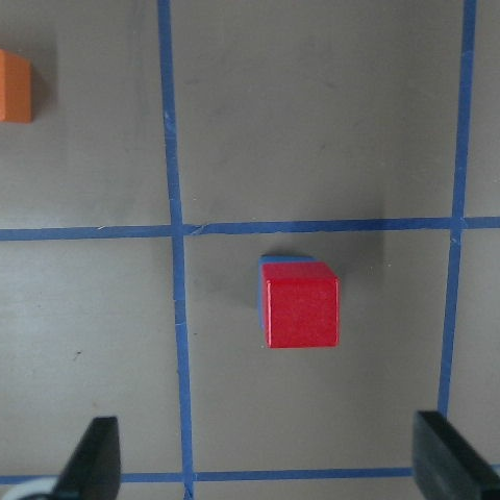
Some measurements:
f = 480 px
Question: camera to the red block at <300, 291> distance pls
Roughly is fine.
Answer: 33 centimeters.

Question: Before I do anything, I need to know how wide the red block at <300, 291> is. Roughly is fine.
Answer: 5 centimeters.

